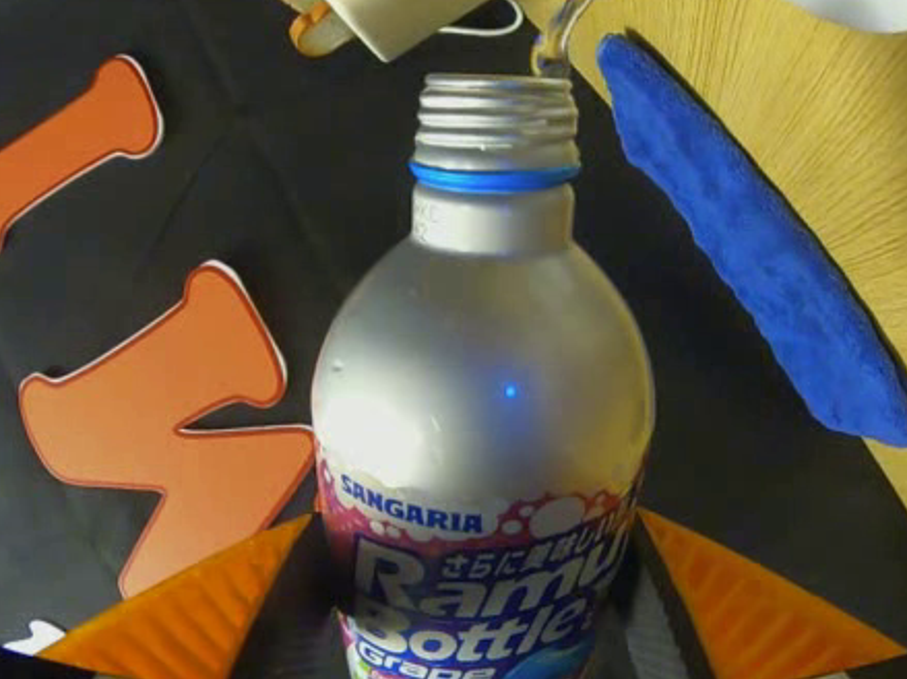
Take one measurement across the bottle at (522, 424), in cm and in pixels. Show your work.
Physical size ≈ 5.6 cm
Endpoints: (315, 424), (651, 424)
Size in the image = 651 - 315 = 336 px
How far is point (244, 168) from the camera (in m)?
0.624
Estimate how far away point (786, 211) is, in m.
0.365
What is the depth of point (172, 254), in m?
0.611
